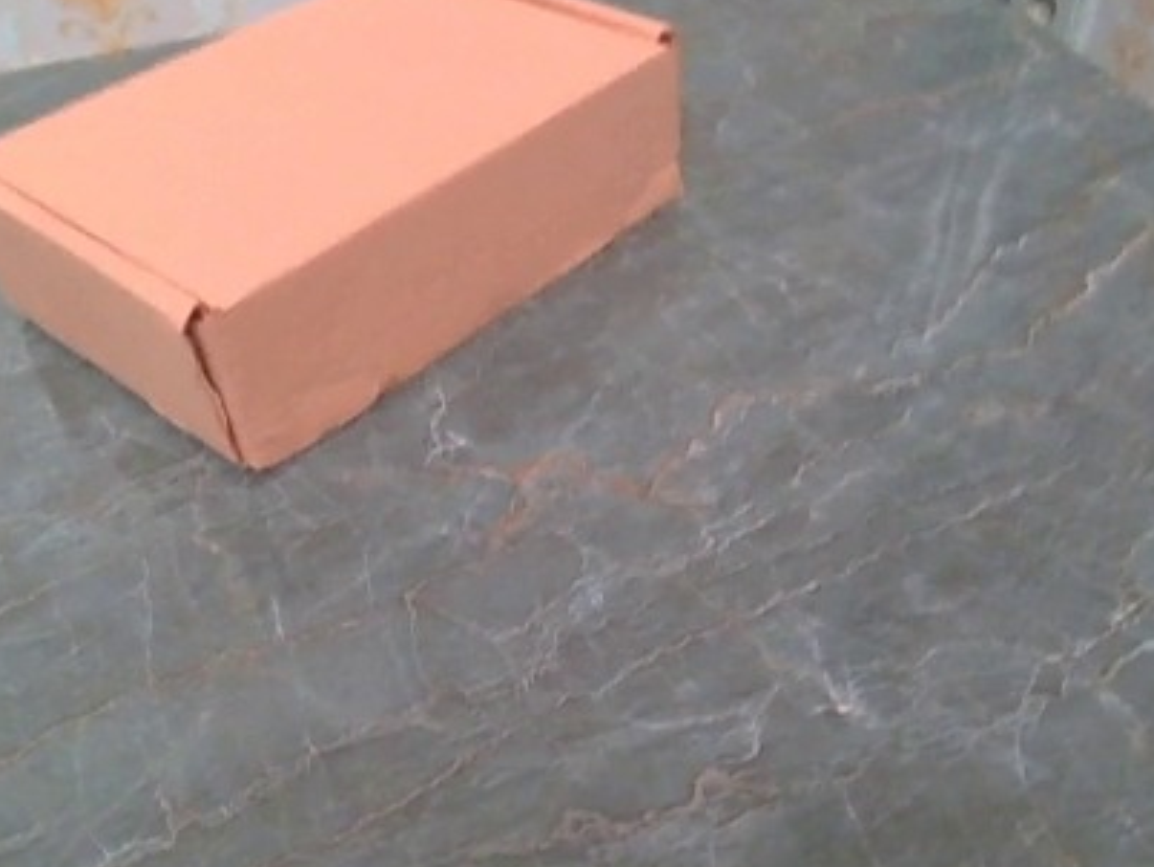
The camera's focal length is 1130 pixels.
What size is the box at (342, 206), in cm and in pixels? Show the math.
Actual size ≈ 16.8 cm
Edge pixels: (55, 336), (675, 57)
Apparent size = √((675 − 55)² + (336 − 57)²) = 680 px
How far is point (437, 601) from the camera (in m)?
0.217
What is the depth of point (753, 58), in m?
0.361
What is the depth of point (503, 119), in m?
0.258
